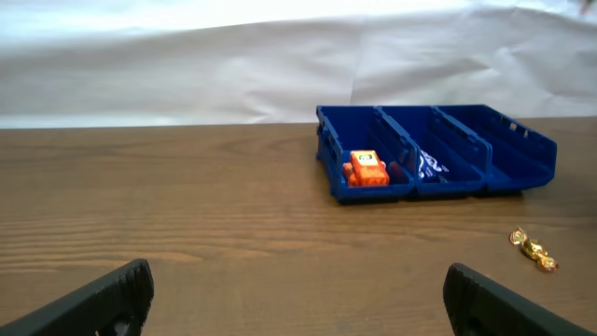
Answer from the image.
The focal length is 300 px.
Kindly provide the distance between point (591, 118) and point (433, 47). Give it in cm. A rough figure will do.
46 cm
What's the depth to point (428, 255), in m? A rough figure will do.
0.33 m
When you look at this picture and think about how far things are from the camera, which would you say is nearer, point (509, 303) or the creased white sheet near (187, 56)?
Point (509, 303)
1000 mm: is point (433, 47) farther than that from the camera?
Nope
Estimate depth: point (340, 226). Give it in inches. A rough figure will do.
14 in
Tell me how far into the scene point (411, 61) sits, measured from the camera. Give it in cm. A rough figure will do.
58 cm
